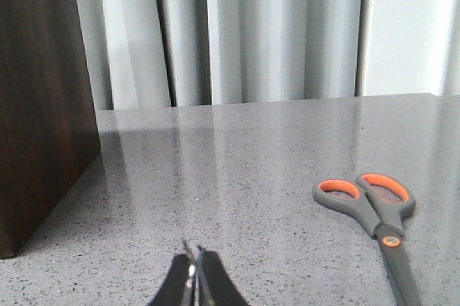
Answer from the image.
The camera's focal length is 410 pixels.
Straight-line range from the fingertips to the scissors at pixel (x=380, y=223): 0.236 meters.
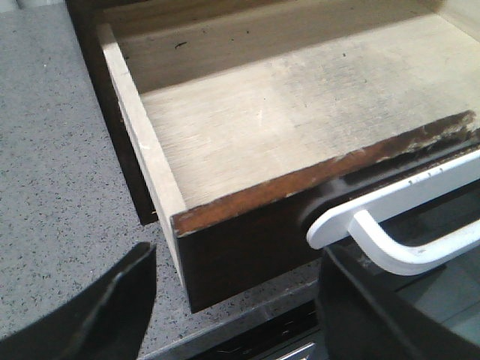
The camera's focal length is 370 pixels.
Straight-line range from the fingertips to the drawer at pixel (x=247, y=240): 0.031 meters.
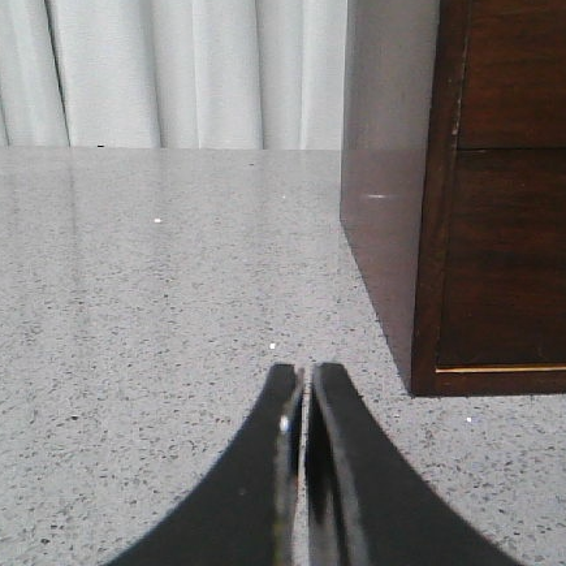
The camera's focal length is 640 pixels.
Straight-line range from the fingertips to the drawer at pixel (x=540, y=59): 0.188 meters.
